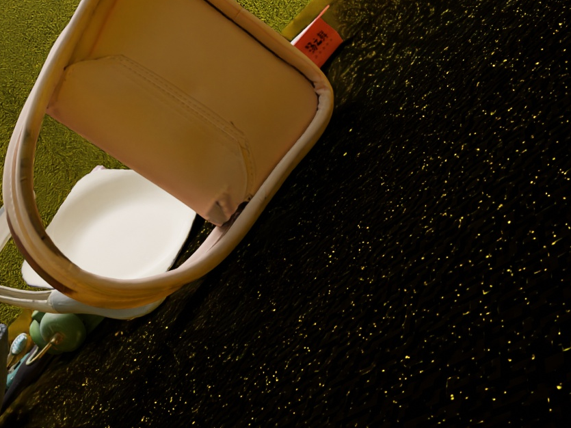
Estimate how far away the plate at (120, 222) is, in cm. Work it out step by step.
Opposite edges: (66, 196), (173, 264)
Real size ≈ 12.4 cm
Size in the image = √((173 − 66)² + (264 − 196)²) = 127 px
Focal length ≈ 630 px
Distance = focal length × real size ÷ size in the image = 630 × 12.4 ÷ 127 = 61.5 cm
